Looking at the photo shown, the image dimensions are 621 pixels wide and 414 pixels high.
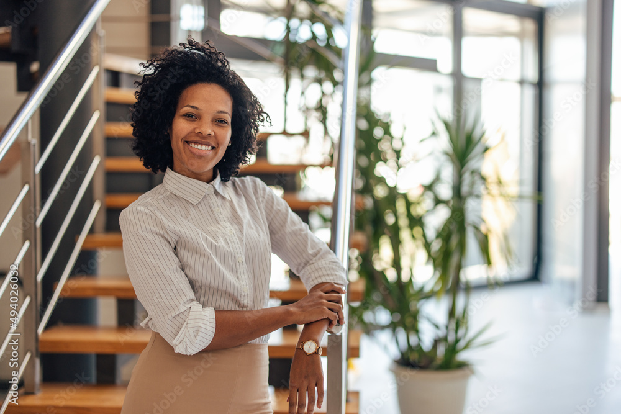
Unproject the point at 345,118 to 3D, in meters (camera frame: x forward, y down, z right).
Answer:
(1.87, -0.31, 0.12)

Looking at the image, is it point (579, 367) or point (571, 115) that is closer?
point (579, 367)

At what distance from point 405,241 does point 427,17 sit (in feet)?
9.07

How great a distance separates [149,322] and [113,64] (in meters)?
2.12

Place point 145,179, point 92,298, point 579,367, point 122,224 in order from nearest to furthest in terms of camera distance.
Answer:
point 122,224 → point 92,298 → point 145,179 → point 579,367

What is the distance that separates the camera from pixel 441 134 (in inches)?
210

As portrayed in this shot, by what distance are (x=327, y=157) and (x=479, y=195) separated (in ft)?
2.93

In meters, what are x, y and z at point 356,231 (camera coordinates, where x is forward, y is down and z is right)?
(3.00, 0.14, 0.25)

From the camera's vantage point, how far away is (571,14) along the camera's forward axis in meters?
5.50

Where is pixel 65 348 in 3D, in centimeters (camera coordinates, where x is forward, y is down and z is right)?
(198, 52, -89)

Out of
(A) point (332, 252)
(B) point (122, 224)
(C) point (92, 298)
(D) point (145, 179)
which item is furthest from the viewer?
(D) point (145, 179)

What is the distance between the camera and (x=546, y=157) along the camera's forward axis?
6184 millimetres

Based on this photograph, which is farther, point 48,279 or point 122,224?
point 48,279

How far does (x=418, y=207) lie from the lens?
3307 mm

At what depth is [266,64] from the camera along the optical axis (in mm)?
4543

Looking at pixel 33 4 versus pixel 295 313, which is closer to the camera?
pixel 295 313

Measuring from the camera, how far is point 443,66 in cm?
588

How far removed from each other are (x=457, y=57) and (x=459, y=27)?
315 millimetres

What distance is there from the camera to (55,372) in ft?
6.77

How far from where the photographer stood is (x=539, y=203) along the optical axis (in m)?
6.40

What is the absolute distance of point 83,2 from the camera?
229 cm

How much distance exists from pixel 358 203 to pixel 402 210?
2.59 feet

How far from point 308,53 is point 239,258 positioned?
7.05ft
